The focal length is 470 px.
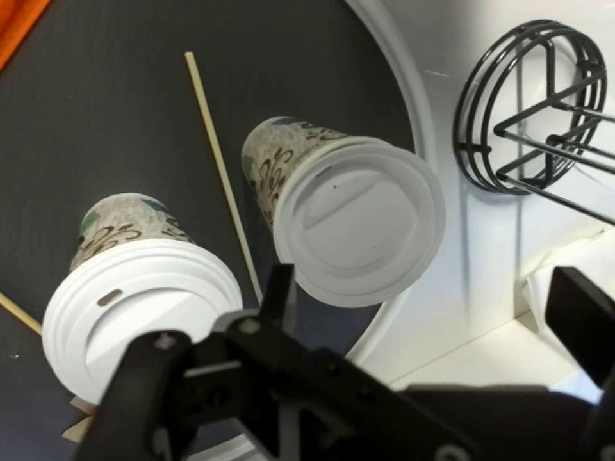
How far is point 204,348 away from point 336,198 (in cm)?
14.8

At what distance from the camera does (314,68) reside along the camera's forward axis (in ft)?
1.088

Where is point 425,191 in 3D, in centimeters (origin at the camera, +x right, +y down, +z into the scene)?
(6.6, -2.2, 25.9)

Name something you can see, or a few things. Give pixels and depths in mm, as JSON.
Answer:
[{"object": "grey lid", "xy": [361, 224], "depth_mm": 266}, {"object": "white lid", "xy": [141, 289], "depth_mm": 215}]

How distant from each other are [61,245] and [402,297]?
0.298 metres

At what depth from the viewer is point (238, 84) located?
31.7 centimetres

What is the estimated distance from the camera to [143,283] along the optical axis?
21.6 cm

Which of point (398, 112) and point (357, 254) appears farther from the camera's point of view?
point (398, 112)

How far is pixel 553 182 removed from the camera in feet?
1.522

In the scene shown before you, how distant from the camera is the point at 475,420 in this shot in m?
0.085

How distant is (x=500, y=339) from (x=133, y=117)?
0.489 m

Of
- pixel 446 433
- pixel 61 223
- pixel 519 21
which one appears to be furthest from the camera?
pixel 519 21

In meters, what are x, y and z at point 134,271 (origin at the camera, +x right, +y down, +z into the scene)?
(-0.078, 0.018, 0.217)

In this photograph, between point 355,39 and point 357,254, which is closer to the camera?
point 357,254

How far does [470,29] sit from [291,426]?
38.3cm

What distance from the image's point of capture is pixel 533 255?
21.80 inches

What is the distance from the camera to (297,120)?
329 mm

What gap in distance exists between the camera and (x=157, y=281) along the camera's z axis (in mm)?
217
